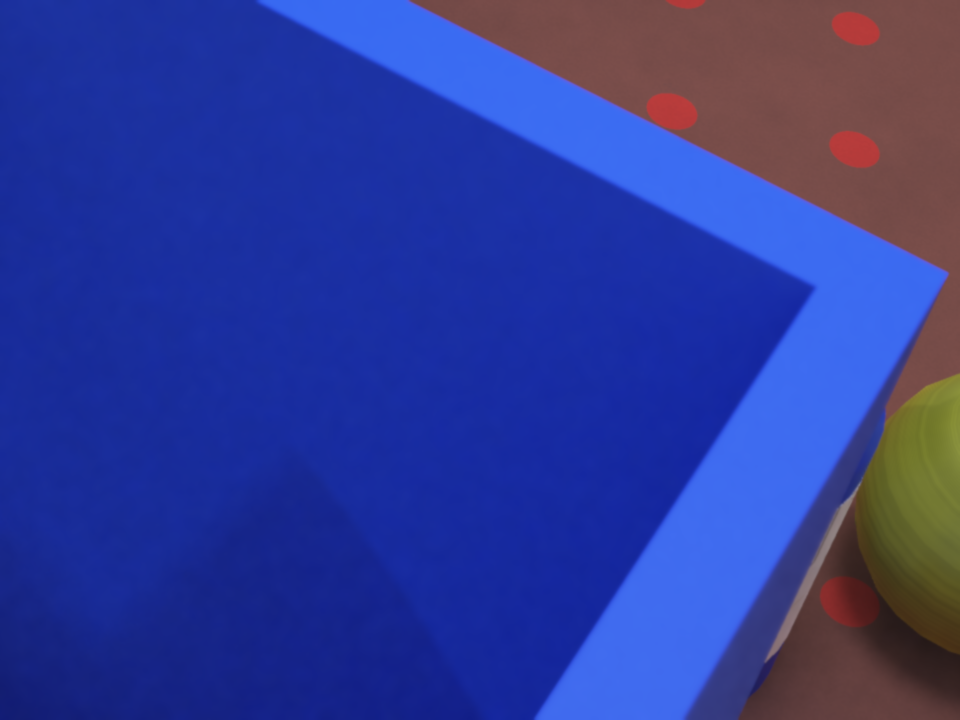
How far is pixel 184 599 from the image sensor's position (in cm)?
41.9

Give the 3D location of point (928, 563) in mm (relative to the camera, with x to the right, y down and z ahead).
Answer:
(96, 44, 511)

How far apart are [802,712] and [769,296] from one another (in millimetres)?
240

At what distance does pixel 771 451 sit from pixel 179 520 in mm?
151

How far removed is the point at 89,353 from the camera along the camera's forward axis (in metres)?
0.386

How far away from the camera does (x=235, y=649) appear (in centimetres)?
42.1

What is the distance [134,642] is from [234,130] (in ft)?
0.443

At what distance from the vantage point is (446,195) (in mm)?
322

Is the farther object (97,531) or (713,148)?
(713,148)

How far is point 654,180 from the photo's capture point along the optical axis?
1.008 ft

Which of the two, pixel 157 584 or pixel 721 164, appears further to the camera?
pixel 157 584

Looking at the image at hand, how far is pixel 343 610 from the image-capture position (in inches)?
15.62

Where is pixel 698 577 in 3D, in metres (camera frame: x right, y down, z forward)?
(0.024, 0.024, 0.267)

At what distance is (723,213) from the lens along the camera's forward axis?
1.003ft

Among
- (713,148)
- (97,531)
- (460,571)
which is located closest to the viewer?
(460,571)

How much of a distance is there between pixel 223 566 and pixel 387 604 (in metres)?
0.033

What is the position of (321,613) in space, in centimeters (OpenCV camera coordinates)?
(-2.7, 4.3, 40.1)

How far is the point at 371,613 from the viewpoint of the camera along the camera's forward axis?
1.291ft

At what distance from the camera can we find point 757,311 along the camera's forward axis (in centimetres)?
30.8

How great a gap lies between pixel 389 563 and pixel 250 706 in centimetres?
6.3

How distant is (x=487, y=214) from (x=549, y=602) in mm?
75

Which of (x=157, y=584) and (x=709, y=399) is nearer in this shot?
(x=709, y=399)

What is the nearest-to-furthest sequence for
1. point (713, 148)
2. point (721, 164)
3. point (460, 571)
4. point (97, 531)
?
point (721, 164)
point (460, 571)
point (97, 531)
point (713, 148)
